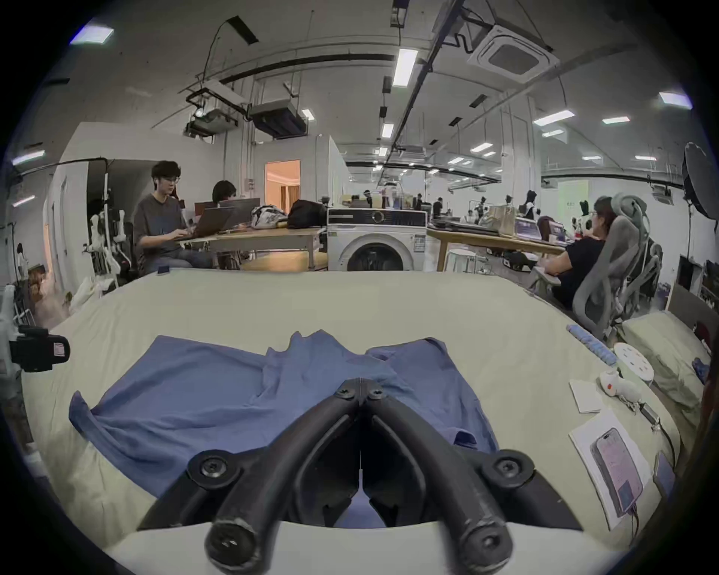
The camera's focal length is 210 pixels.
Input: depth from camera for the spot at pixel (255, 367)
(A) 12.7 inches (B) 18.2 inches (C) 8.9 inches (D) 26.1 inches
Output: (A) 12.7 inches
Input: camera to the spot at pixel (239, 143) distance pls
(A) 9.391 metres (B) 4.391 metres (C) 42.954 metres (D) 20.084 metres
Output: (B) 4.391 metres
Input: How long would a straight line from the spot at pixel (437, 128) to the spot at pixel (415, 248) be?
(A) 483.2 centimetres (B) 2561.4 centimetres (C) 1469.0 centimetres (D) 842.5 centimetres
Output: (D) 842.5 centimetres
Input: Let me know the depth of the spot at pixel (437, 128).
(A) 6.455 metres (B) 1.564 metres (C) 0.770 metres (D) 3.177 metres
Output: (A) 6.455 metres
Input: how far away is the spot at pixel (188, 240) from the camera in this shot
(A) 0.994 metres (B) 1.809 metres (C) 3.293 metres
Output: (A) 0.994 metres
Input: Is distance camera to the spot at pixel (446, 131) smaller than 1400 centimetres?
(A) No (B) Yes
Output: (B) Yes
